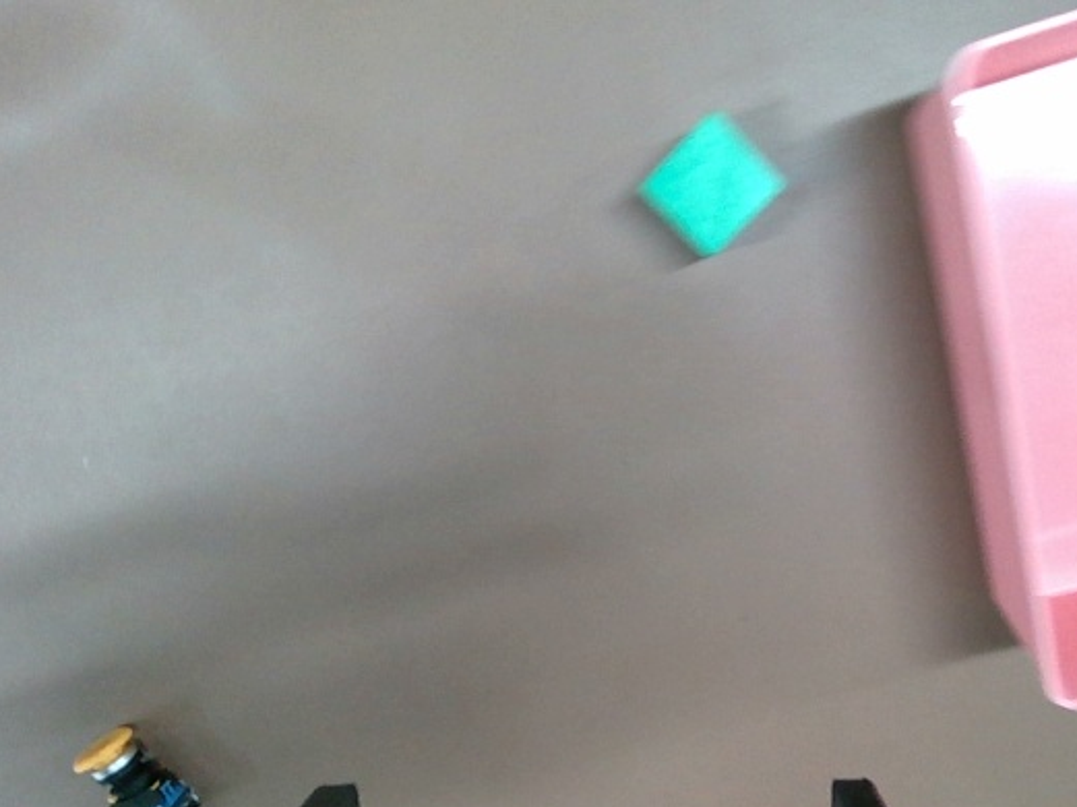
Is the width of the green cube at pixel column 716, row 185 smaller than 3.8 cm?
No.

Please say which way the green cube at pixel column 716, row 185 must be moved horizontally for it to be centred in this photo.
Left.

